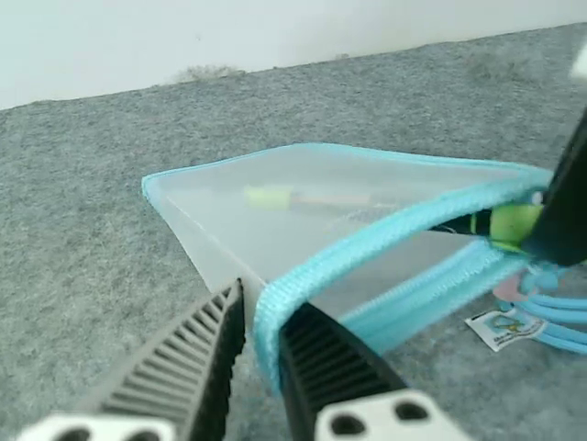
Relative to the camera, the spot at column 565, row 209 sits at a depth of 4.0 inches.
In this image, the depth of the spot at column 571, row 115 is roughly 11.4 inches.
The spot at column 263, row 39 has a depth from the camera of 14.8 inches.
